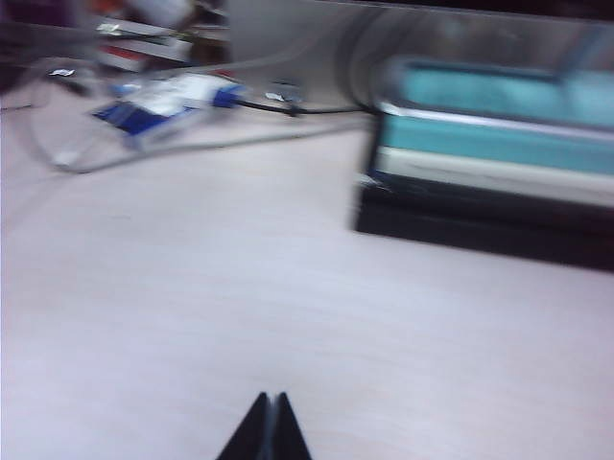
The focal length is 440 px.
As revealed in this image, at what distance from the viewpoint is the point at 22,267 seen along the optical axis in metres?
0.380

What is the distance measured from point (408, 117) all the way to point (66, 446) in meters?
0.362

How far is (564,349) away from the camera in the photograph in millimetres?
336

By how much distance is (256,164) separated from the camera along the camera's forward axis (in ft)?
1.700

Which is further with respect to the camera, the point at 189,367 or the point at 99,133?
the point at 99,133

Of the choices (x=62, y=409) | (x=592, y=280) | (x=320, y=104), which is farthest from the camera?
(x=320, y=104)

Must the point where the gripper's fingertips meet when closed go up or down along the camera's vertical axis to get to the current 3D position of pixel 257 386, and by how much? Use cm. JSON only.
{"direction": "down", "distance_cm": 7.2}

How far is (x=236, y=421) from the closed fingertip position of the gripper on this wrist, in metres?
0.212

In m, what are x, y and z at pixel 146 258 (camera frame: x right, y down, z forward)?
(-0.150, 0.027, 0.395)

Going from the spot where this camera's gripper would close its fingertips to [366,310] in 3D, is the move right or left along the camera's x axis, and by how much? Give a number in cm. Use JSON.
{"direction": "right", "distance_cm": 5.4}

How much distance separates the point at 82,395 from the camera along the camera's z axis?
294mm

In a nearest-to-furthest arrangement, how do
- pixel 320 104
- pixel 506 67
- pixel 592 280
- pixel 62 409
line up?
pixel 62 409, pixel 592 280, pixel 506 67, pixel 320 104

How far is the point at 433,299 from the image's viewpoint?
0.369 metres

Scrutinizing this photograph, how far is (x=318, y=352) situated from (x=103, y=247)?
0.224 m

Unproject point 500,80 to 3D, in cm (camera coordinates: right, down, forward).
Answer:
(20.3, -16.1, 47.4)

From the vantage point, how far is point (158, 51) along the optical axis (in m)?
0.680

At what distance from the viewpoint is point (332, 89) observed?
0.633 m

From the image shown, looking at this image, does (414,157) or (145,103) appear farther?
(145,103)

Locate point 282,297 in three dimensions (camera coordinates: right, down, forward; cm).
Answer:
(-2.5, 5.8, 36.5)

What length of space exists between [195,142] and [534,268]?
0.409m

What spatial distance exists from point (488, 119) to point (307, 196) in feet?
0.633

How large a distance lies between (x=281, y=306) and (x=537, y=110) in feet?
0.998

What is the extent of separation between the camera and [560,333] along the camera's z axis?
0.347 m

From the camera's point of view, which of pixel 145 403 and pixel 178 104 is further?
pixel 178 104

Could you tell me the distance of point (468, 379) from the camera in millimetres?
314

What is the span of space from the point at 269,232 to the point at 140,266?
0.395 feet

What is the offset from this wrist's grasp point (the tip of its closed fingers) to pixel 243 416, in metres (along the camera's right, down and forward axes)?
(-0.036, 0.086, 0.191)
